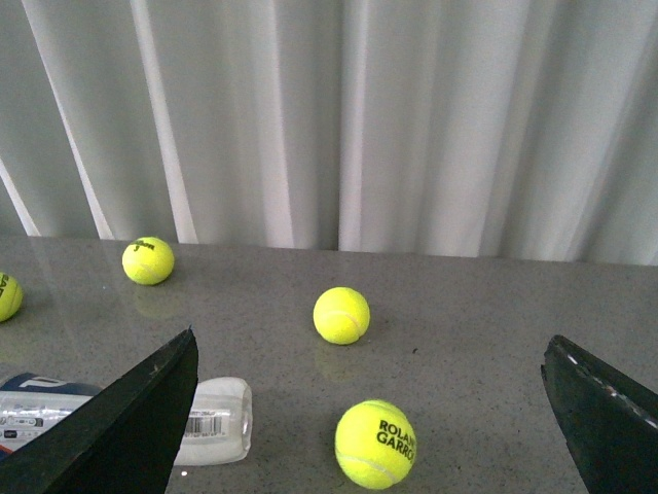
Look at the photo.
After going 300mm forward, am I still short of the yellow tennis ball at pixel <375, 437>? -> Nope
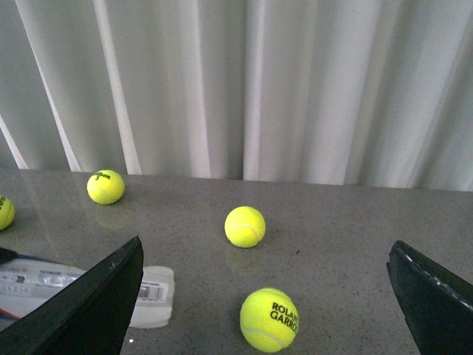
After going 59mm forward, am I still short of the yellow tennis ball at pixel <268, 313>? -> Yep
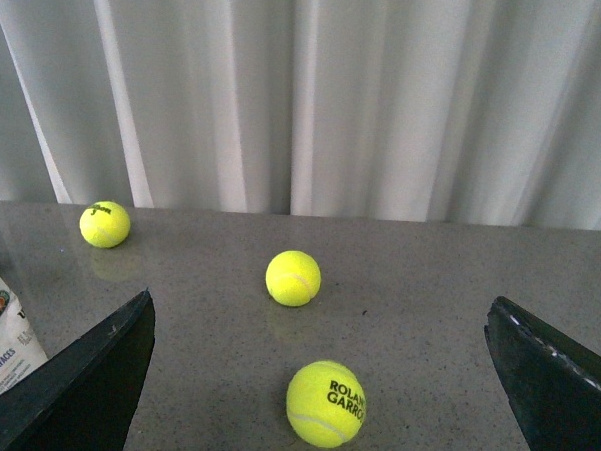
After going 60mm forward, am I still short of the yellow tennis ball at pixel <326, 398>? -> Yep
